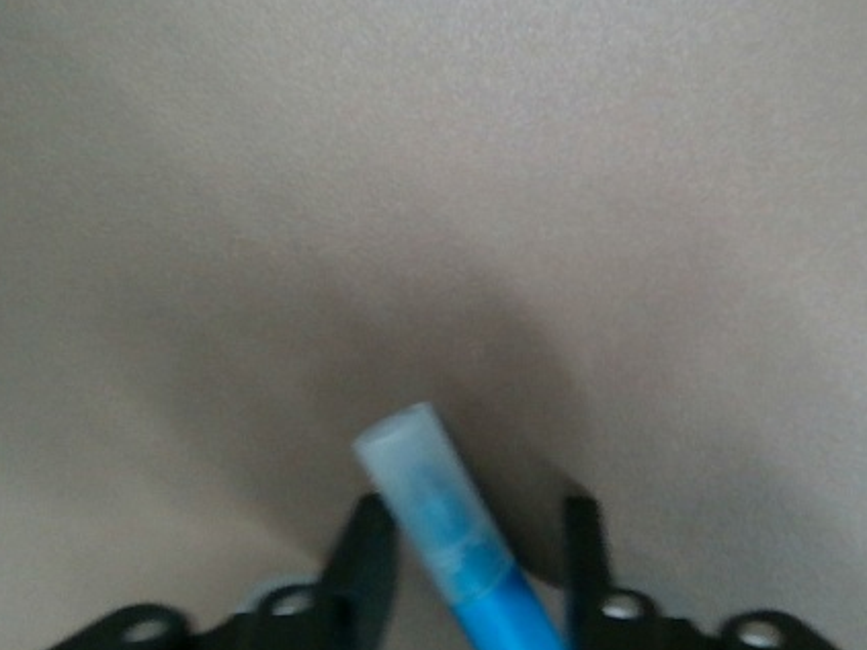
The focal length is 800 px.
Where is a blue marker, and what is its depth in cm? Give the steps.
Location: (404, 450)
Edges: (441, 593), (509, 552)
Span in pixels = sqrt((509 - 441)**2 + (593 - 552)**2) = 79 px
Physical span ~ 1.5 cm
Depth = focal length * physical span / span in pixels = 800 * 1.5 / 79 = 15.2 cm
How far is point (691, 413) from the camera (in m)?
0.155
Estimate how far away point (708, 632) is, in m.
0.162
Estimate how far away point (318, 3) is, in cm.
14.4
